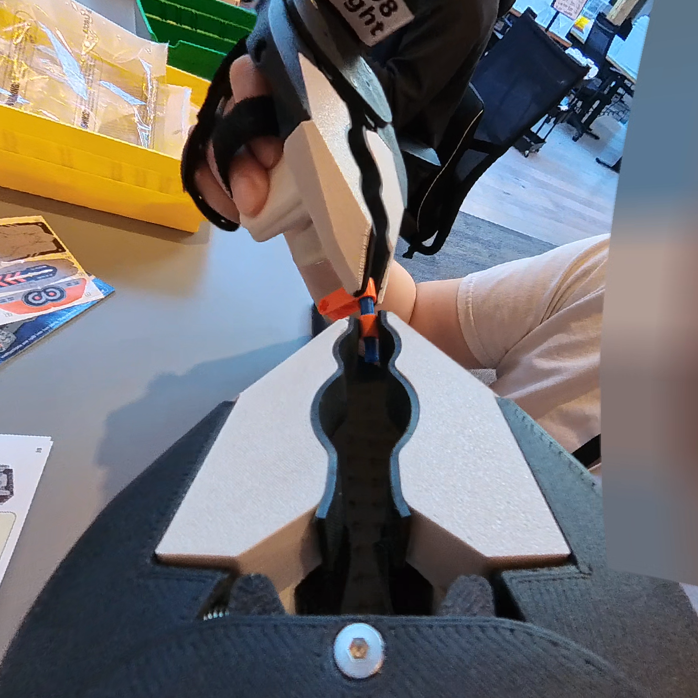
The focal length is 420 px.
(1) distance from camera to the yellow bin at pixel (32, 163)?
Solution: 46.4 cm.
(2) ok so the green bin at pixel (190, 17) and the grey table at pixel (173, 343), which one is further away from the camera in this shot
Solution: The green bin.
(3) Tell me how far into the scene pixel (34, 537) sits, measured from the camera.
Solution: 31.0 cm.
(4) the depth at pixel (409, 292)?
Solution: 47.2 cm.
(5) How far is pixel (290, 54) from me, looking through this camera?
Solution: 16.6 cm.
